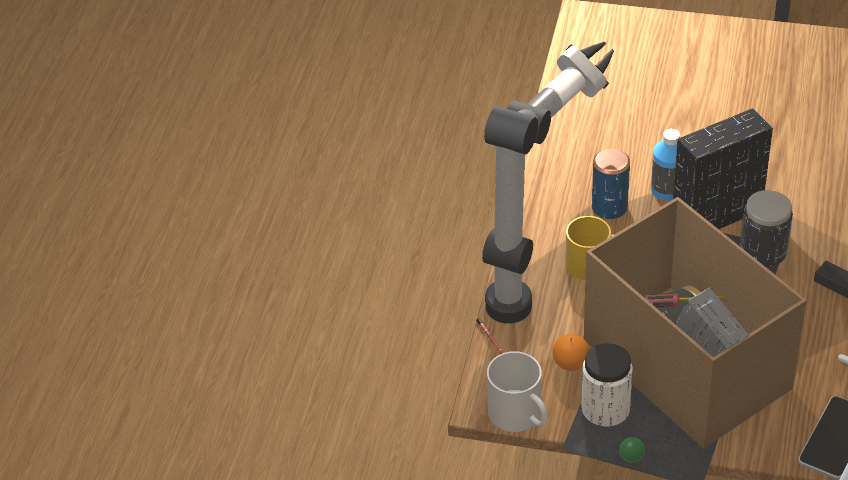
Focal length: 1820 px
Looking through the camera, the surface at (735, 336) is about 2.82 m away.
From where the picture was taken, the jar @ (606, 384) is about 2.91 m away.
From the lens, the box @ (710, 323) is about 2.83 m away.
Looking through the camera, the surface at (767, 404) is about 3.01 m away.
